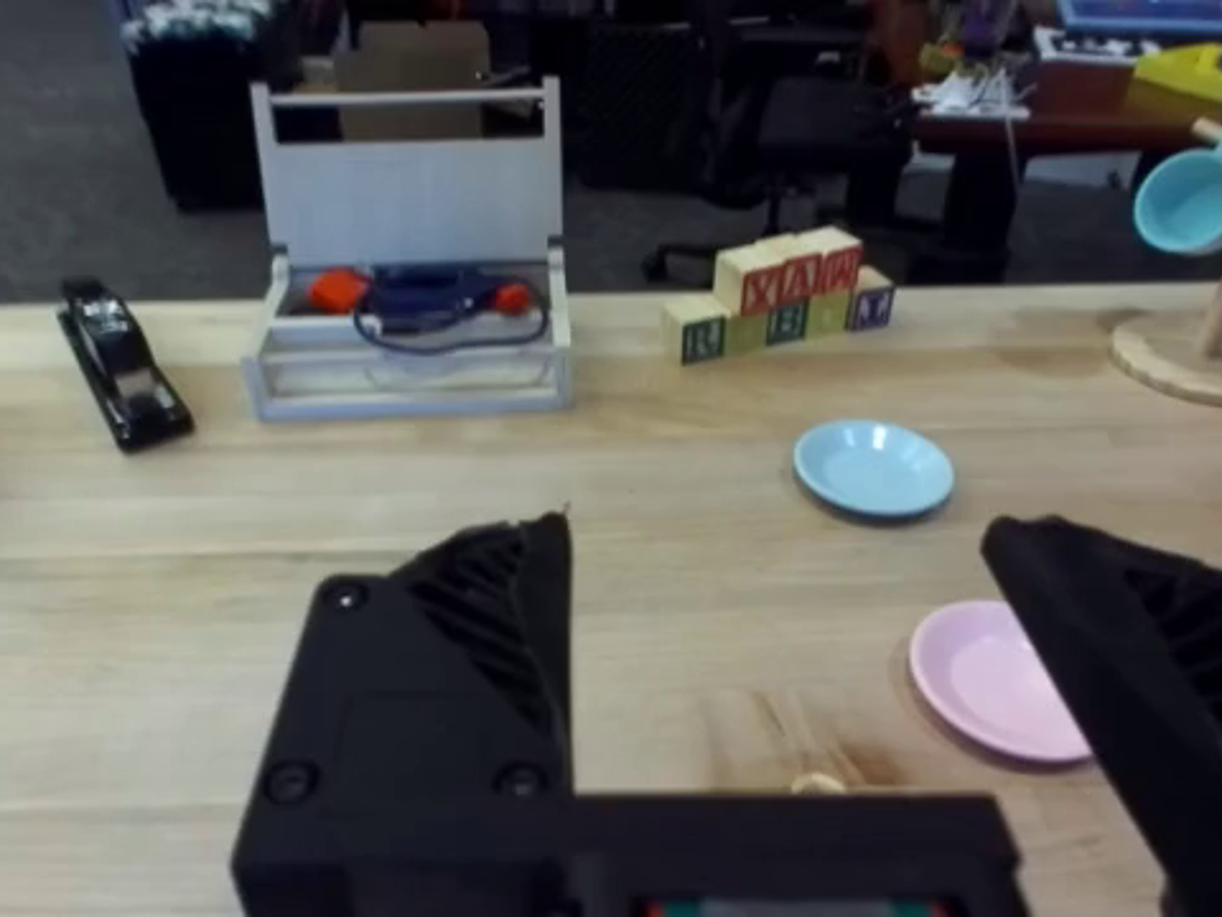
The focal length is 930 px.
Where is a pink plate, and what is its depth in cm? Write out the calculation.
Position in the image: (986, 678)
Endpoints: (940, 607), (1029, 764)
Size in the image = √((1029 - 940)² + (764 - 607)²) = 180 px
Real size ≈ 7.4 cm
Distance = focal length × real size / size in the image = 930 × 7.4 / 180 = 38.2 cm
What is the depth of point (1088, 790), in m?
0.334
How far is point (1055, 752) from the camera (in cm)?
33.2
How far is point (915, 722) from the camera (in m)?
0.359
